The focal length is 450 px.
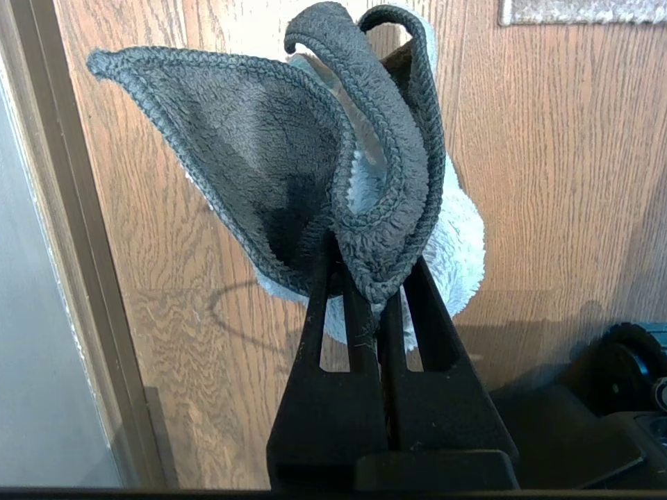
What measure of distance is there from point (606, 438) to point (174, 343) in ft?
1.493

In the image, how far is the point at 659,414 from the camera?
37.2 centimetres

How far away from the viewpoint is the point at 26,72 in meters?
0.369

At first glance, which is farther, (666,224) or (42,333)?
(666,224)

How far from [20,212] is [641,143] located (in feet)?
1.906

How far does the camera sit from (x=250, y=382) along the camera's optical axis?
0.575 meters

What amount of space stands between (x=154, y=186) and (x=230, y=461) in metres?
0.400

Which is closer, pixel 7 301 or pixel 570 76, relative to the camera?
pixel 7 301

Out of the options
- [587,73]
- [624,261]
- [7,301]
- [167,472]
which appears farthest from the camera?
[167,472]

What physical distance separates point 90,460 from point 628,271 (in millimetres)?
631

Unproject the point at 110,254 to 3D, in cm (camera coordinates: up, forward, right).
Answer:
(-0.5, 49.6, -24.6)

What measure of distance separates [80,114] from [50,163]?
6.8 cm

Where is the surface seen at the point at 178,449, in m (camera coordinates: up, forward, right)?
(-0.278, 0.621, -0.215)

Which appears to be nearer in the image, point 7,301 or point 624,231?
point 7,301

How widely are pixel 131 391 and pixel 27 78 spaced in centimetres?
36.0

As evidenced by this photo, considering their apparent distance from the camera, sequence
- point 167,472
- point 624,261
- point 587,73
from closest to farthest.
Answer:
1. point 587,73
2. point 624,261
3. point 167,472

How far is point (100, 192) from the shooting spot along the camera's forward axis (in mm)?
470

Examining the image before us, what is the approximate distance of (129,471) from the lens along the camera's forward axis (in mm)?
551

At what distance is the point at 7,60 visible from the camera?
1.169 ft

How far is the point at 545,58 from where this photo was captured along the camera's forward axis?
42.2 cm

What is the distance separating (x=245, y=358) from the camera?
0.559 meters

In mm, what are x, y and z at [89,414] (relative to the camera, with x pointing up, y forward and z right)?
(-179, 484, -265)

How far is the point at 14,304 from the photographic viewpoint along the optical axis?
37.4cm
